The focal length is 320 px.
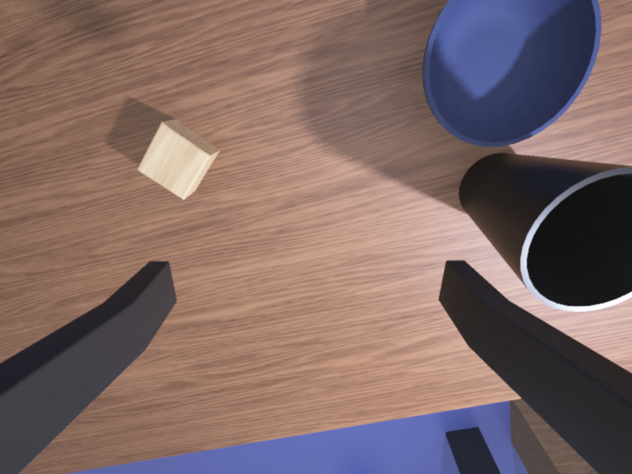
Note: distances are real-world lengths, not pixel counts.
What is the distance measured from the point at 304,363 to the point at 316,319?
5.8 cm

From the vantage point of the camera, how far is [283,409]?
0.359m

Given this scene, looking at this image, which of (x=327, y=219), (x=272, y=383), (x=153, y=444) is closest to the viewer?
(x=327, y=219)

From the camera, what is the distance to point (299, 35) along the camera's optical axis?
212 mm

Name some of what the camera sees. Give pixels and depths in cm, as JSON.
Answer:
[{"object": "cup", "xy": [571, 235], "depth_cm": 20.6}, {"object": "block", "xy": [177, 158], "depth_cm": 22.0}, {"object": "bowl", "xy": [508, 65], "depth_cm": 21.4}]

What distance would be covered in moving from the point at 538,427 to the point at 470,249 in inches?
66.08

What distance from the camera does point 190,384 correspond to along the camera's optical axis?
1.130 feet

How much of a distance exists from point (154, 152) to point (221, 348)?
0.658ft

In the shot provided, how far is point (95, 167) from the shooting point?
249 millimetres

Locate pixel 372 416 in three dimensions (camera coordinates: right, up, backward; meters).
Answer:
(0.064, -0.204, -0.362)

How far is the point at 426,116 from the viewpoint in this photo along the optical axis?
231 millimetres

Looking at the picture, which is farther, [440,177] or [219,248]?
[219,248]

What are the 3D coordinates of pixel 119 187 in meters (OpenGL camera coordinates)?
(-0.157, 0.040, -0.255)

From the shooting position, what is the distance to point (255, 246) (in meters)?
0.276

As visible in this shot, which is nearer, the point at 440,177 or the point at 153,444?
the point at 440,177

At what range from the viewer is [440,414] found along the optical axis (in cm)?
166.9

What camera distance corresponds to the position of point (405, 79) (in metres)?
0.222

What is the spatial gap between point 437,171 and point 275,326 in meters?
0.203
